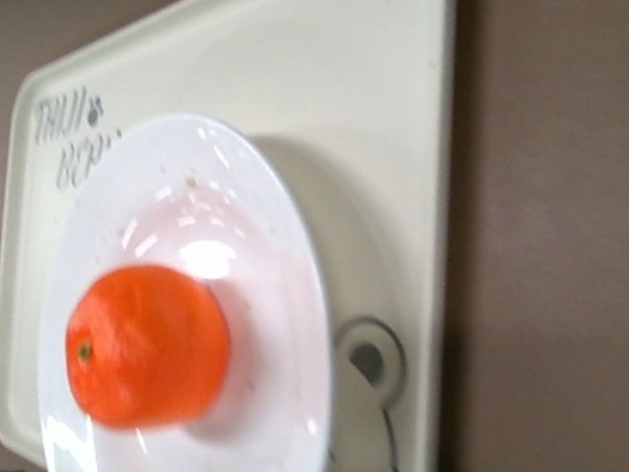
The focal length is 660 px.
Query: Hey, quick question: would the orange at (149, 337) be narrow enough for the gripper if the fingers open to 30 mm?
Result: no
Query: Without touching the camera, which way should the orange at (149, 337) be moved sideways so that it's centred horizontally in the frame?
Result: right
